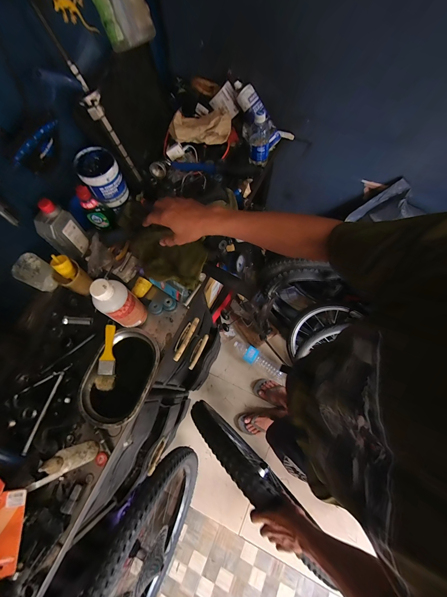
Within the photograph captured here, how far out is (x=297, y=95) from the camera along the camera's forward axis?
2.342 feet

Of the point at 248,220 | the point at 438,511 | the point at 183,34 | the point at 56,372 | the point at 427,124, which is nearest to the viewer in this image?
the point at 438,511

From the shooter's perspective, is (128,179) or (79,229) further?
(128,179)

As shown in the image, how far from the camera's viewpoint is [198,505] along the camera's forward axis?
1.18 metres

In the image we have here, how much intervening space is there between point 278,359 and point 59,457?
3.590 ft

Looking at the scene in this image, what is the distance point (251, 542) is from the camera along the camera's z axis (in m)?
1.12

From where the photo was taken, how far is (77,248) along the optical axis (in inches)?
26.69

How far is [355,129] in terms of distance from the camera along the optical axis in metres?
0.71

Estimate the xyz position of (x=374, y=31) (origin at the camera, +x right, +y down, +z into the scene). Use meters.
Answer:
(0.253, -0.447, 0.406)

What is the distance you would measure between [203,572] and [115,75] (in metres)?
1.87

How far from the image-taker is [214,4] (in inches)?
25.41

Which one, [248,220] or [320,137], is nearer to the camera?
[248,220]

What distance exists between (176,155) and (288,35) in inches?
15.66

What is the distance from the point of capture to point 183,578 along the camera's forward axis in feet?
3.56

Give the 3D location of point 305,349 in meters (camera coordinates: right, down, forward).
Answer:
(0.409, 0.252, 1.211)

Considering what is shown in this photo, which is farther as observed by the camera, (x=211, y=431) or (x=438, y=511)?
(x=211, y=431)

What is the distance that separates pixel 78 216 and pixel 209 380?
1026 mm

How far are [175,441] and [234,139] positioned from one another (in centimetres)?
139.9

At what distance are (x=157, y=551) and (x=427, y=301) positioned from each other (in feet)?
3.78

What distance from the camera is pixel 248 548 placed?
1.11m

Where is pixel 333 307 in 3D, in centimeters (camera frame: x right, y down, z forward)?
(56.7, 4.7, 124.7)

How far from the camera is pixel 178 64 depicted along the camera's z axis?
31.26 inches

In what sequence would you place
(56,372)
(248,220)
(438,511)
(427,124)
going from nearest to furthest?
(438,511) < (248,220) < (56,372) < (427,124)
